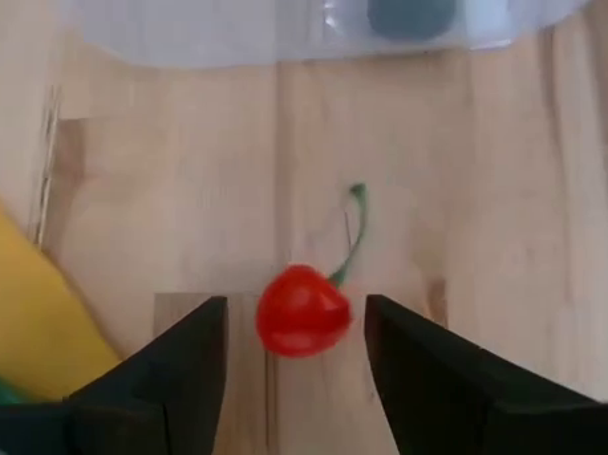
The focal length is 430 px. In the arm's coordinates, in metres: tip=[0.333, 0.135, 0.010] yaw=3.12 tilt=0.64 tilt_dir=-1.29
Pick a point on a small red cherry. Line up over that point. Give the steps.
Small red cherry: pixel (302, 315)
Where the gripper would land: (305, 316)
Offset right in the picture: about -0.001 m
Offset up in the picture: about 0.001 m
Picture right, in the arm's axes = (cos(yaw), sin(yaw)) = (cos(3.12), sin(3.12)) = (-1.000, 0.022)
Picture up, in the arm's axes = (-sin(yaw), cos(yaw)) = (-0.022, -1.000)
Move = offset right * picture right + offset up * picture up = -0.001 * (-1.000, 0.022) + 0.001 * (-0.022, -1.000) = (0.001, -0.001) m
Goal = tip + move = (0.333, 0.135) + (0.001, -0.001) = (0.334, 0.134) m
Length of the move = sqrt(0.001^2 + (-0.001)^2) = 0.001 m
Lined up to begin with (within 0.02 m)? 0.001 < 0.02, so yes
